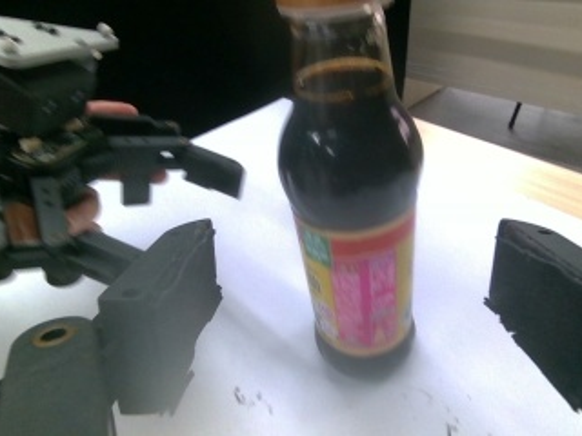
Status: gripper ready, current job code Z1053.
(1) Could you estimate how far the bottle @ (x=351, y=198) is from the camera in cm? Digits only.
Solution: 15.9
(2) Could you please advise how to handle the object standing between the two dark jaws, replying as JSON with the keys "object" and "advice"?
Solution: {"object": "bottle", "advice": "Grip it firmly but gently around the body, keep it upright and set it down softly."}
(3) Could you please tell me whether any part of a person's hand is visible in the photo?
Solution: Yes, some fingers can be seen at the left side of the photo.
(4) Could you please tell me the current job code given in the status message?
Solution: The current job code is Z1053.
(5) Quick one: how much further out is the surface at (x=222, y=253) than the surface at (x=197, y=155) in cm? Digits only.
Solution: 12.1
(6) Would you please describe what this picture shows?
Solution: A bottle of dark liquid with a colourful label stands on a white surface between two dark gripper jaws, with another gripper-like device held at the left.
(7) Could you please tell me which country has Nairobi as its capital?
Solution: Kenya
